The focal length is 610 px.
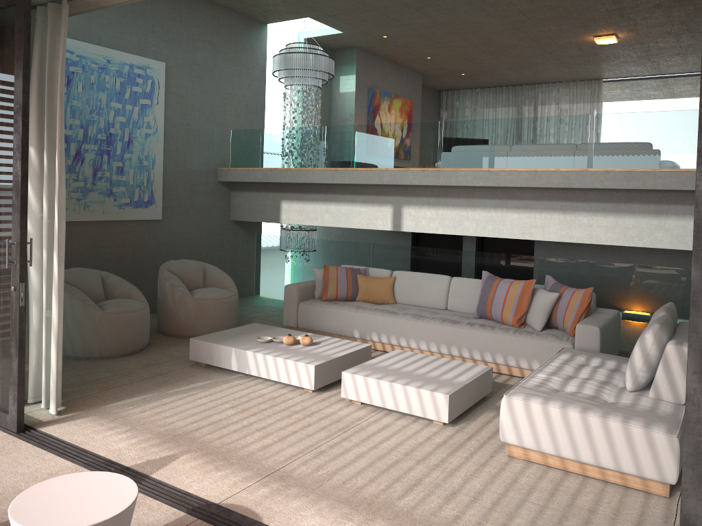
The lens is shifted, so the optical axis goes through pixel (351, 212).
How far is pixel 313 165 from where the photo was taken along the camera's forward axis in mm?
8132

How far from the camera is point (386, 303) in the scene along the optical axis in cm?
697

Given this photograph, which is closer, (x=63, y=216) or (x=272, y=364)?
(x=63, y=216)

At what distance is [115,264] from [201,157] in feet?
6.43

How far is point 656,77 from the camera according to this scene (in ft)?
41.5

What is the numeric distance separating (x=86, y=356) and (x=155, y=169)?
288 cm

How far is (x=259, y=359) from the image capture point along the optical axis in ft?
17.0

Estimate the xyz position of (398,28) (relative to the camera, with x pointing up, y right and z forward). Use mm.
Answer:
(2918, 756, 9608)

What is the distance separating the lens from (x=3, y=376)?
407 centimetres

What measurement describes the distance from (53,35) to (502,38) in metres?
7.52

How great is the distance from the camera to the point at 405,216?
7.48 metres

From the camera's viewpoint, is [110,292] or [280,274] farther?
[280,274]

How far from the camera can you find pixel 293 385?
4.98m

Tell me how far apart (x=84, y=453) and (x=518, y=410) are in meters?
2.67

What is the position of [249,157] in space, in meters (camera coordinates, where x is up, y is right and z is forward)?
(0.78, -1.46, 8.74)

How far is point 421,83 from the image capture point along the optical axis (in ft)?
42.9

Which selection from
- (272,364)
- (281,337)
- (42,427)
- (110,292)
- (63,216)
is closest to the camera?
(42,427)

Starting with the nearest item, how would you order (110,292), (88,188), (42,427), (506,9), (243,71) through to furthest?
1. (42,427)
2. (110,292)
3. (88,188)
4. (506,9)
5. (243,71)

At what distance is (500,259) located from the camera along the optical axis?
735cm

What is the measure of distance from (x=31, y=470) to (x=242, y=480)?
1.23 metres

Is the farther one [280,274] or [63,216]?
[280,274]

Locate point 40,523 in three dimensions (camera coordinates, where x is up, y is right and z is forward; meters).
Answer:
(-1.15, -1.15, 2.24)

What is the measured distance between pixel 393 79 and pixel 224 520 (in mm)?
10099
